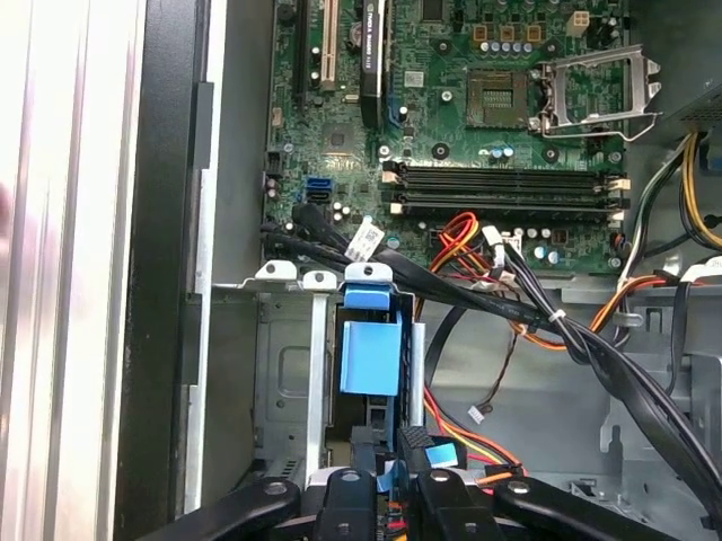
**Question:** Along the viewing direction, how far away is the point at <289, 203>?
A) 40.1 inches
B) 12.2 inches
C) 22.1 inches
**Answer:** B) 12.2 inches

**Question:** Along the viewing direction, how far away is the point at <282, 426>?
A) 21.6 inches
B) 12.4 inches
**Answer:** B) 12.4 inches

**Question:** Along the viewing direction, how far away is the point at <451, 269>?
A) 5.2 inches
B) 10.1 inches
**Answer:** B) 10.1 inches

